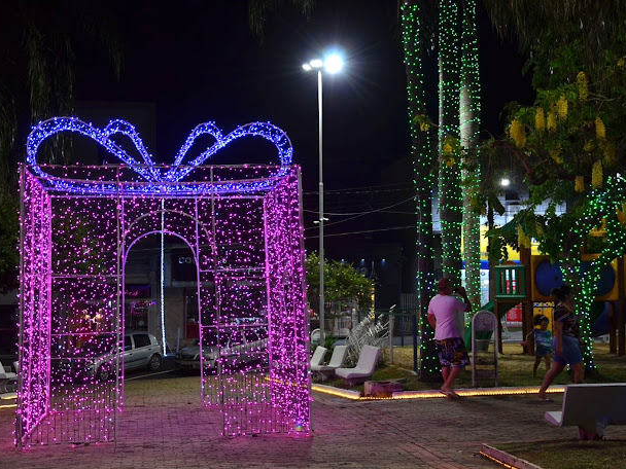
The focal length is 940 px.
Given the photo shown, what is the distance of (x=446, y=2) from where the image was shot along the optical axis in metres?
18.2

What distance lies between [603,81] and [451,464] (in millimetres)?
5796

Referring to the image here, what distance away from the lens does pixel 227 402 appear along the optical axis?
616 inches

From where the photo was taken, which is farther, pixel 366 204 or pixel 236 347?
pixel 366 204

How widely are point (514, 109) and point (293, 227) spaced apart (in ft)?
19.4

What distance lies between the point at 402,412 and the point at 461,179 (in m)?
6.64

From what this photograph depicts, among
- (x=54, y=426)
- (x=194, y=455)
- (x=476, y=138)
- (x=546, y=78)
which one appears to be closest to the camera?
(x=194, y=455)

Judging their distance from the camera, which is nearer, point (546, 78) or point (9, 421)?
point (9, 421)

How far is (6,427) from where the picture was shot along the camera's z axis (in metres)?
13.2

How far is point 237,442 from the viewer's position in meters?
11.1

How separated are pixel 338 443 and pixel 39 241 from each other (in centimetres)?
499

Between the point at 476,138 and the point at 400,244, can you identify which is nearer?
the point at 476,138

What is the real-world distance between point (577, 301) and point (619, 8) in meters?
10.8

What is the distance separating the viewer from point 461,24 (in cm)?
2073

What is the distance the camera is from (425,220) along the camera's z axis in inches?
694

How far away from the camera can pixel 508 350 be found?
29.9m

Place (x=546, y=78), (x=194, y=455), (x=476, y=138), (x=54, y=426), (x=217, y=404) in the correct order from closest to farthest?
(x=194, y=455) < (x=54, y=426) < (x=217, y=404) < (x=546, y=78) < (x=476, y=138)

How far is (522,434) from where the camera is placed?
11.3 meters

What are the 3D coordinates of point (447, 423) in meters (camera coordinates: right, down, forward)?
(1.78, 2.50, 12.49)

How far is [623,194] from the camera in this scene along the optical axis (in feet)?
53.9

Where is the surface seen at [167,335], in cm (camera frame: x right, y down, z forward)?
(-693, 483, 4486)

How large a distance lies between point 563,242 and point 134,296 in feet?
109

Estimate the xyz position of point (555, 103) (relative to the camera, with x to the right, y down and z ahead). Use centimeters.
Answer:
(319, -173, 1240)
